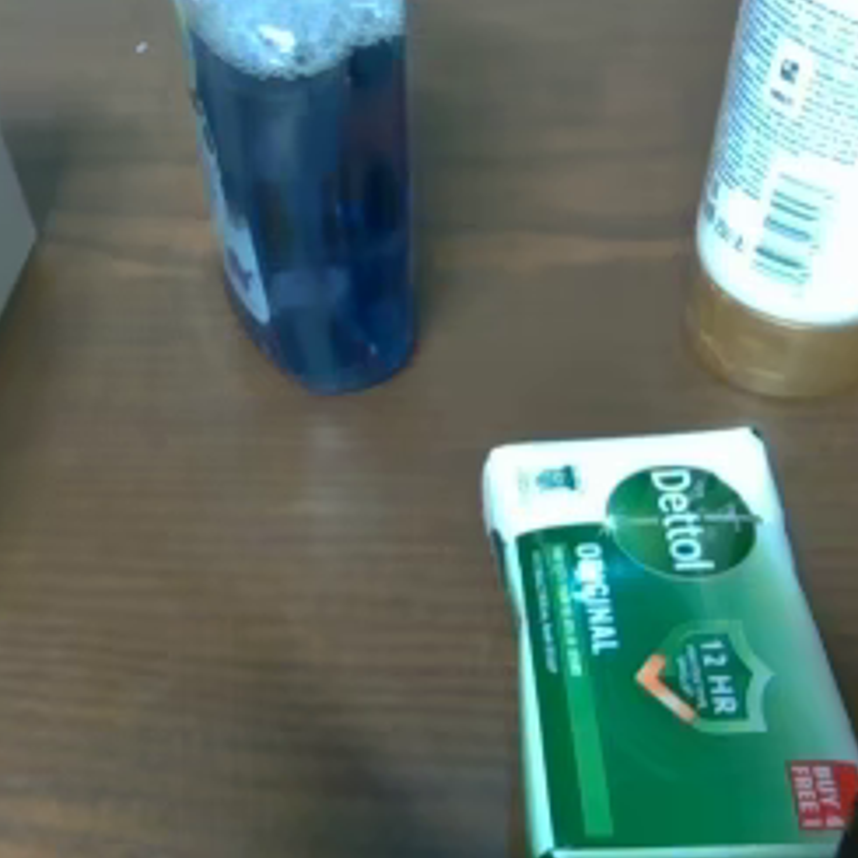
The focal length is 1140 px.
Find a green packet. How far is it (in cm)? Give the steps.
Pixel: (688, 744)
Endpoints: (521, 682), (820, 645)
Size in pixels = √((820 − 521)² + (682 − 645)²) = 301 px
True size ≈ 5.0 cm
Depth = focal length × true size / size in pixels = 1140 × 5.0 / 301 = 18.9 cm
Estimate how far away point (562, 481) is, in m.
0.218
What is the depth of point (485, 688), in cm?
22.4
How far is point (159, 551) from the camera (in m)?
0.254
